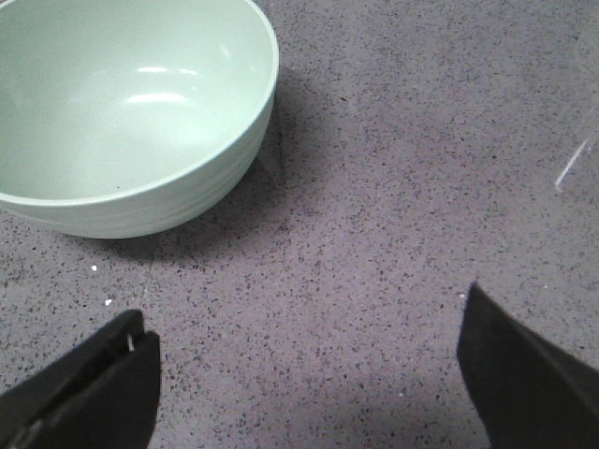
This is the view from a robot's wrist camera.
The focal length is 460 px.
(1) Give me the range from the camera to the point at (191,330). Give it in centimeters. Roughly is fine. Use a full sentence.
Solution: The estimated depth of the point at (191,330) from the camera is 27 centimeters.
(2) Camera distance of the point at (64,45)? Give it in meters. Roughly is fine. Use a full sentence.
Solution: The distance between the lens and the point at (64,45) is 0.32 meters.
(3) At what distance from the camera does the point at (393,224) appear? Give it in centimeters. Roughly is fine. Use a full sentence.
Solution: In this image, the depth of the point at (393,224) is roughly 31 centimeters.
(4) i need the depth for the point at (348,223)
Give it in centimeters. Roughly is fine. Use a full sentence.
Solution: Seen from the camera, the point at (348,223) lies at a depth of 31 centimeters.
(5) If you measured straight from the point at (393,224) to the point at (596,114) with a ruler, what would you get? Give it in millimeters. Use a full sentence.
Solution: The distance separating the point at (393,224) and the point at (596,114) is roughly 194 millimeters.
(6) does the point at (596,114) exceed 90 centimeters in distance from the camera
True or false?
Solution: False.
